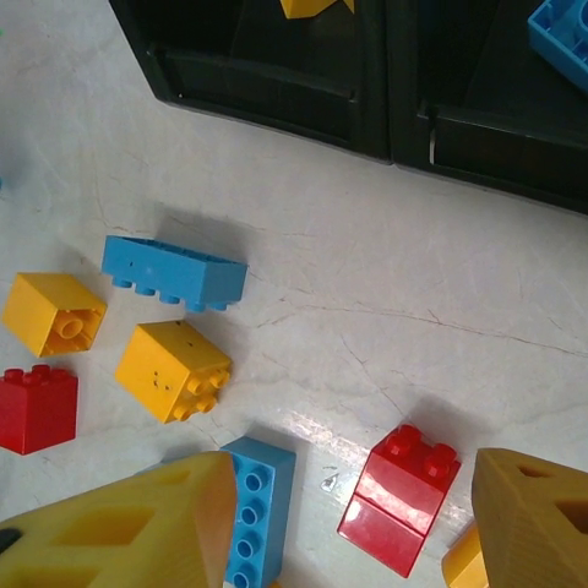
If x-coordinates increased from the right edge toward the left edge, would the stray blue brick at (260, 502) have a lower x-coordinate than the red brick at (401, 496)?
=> no
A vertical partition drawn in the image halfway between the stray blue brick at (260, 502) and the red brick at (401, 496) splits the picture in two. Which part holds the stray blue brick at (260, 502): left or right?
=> left
